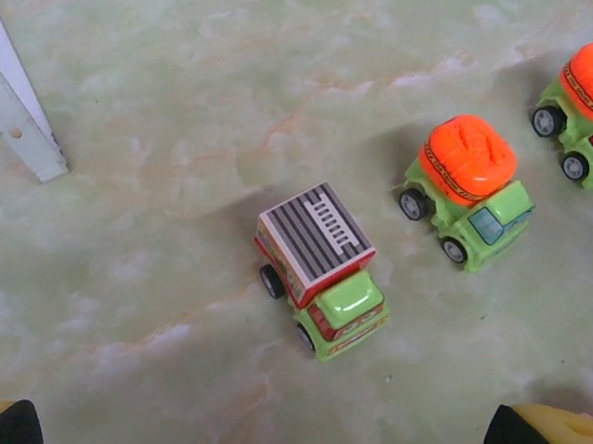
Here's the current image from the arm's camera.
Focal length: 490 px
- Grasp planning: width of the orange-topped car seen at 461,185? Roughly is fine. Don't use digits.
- five centimetres
